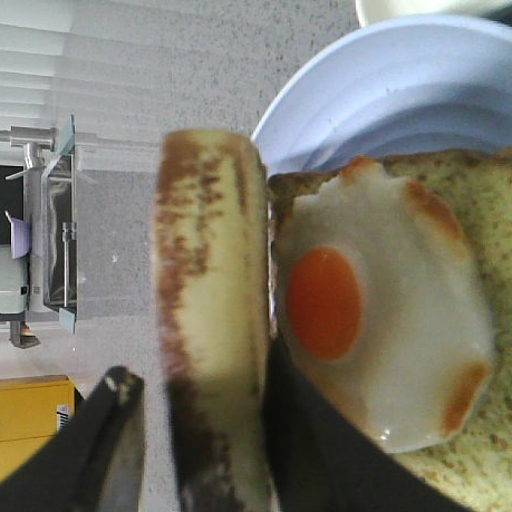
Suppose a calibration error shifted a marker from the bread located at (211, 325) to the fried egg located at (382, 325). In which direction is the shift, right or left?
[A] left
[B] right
[B]
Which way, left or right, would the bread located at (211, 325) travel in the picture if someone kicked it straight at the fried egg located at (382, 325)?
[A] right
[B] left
[A]
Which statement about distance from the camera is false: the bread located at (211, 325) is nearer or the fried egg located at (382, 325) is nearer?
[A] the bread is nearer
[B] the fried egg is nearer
[B]
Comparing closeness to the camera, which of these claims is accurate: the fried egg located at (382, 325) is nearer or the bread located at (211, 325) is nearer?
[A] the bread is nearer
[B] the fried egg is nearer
[A]
